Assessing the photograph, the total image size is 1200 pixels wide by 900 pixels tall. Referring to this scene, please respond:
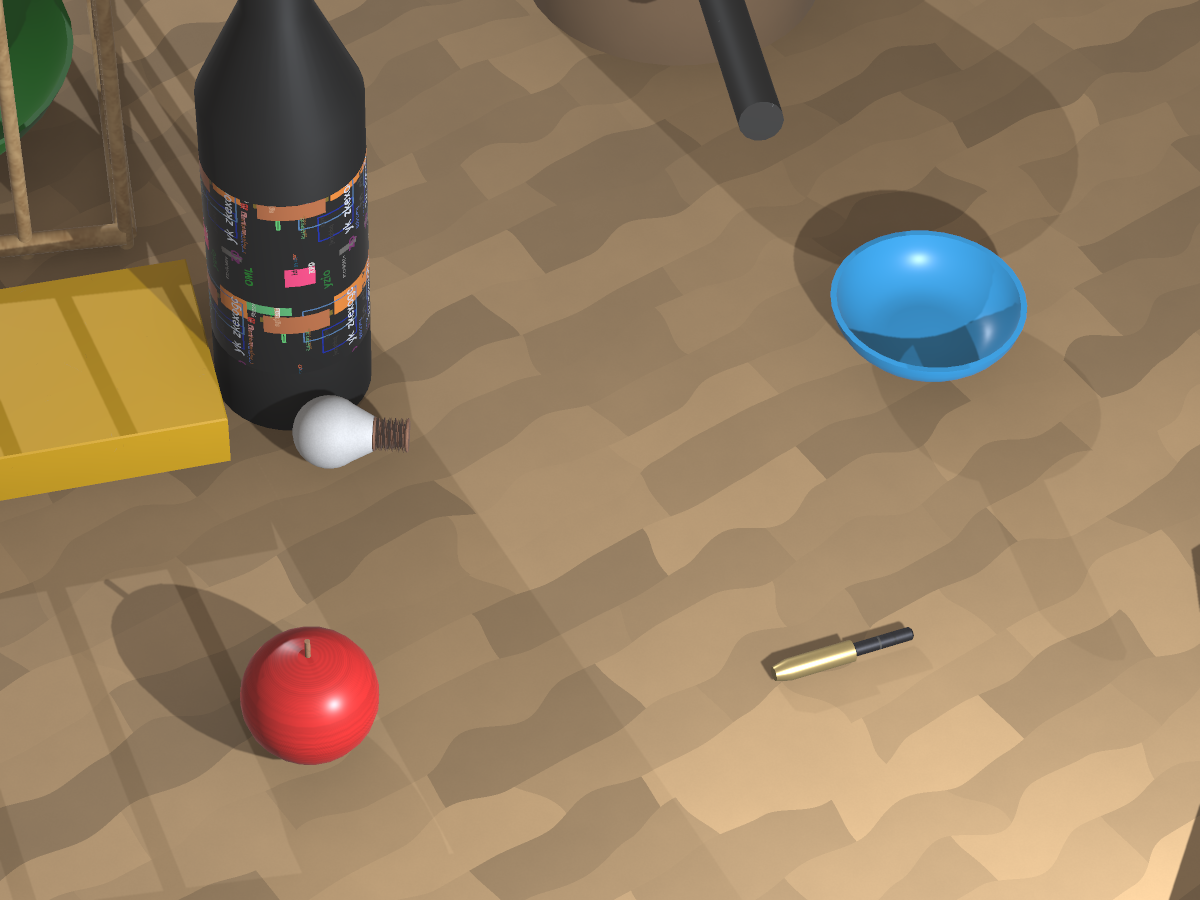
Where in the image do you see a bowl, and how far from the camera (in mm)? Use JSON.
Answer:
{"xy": [928, 305], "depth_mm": 1719}

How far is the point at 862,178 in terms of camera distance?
178.4 centimetres

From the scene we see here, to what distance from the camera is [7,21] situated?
1.808m

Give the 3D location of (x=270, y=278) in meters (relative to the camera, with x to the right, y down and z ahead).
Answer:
(-0.151, -0.078, 1.578)

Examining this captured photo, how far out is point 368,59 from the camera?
1.832 meters

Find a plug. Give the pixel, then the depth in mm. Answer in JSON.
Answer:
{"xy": [835, 655], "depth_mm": 1563}

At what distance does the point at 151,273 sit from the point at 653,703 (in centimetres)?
33.9

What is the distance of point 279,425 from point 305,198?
15.1cm

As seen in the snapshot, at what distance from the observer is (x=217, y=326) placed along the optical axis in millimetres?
1629

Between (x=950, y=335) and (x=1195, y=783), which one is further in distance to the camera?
(x=950, y=335)

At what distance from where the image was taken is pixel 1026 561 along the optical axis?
63.63 inches

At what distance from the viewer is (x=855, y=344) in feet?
5.478

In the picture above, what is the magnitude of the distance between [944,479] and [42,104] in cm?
49.7

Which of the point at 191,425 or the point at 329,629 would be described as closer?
the point at 329,629

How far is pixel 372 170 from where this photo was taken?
5.827 feet

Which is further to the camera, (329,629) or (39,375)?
(39,375)

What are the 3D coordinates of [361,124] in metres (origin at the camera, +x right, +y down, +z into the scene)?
(-0.107, -0.146, 1.545)

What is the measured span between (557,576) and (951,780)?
0.209 meters

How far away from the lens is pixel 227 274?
159.0cm
